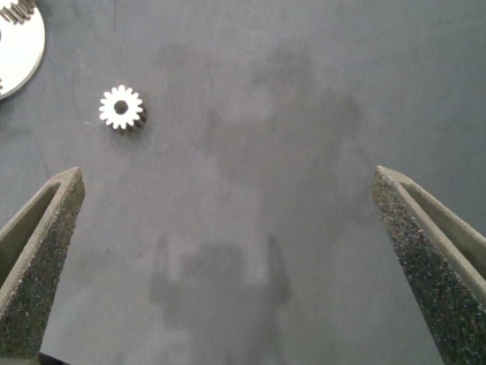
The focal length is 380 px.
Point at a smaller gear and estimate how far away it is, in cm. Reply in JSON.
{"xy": [122, 109], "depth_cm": 37.2}
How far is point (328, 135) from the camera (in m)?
0.37
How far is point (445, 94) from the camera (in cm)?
37.0
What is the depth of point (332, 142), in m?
0.37
